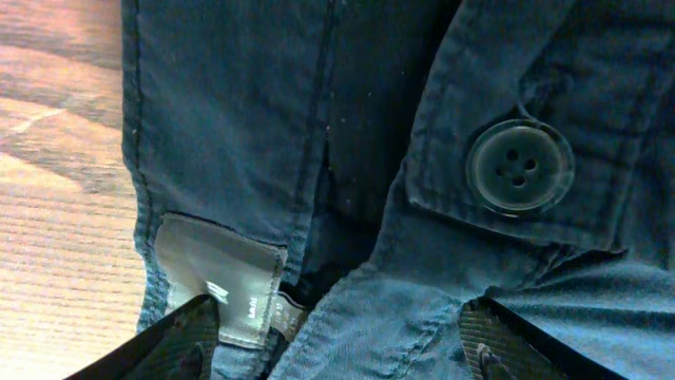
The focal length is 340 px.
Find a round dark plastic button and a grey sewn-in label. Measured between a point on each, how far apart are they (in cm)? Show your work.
Round dark plastic button: at (519, 168), depth ~ 7.0 cm
Grey sewn-in label: at (220, 285), depth ~ 8.9 cm
Offset across the image ~ 7.4 cm
Depth offset = 8.9 - 7.0 = 1.9 cm
Total distance = sqrt(offset across the image**2 + depth offset**2) = sqrt(7.4**2 + 1.9**2) = 7.6 cm
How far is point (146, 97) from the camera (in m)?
0.070
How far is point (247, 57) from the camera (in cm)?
6.6
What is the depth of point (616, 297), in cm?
8.5
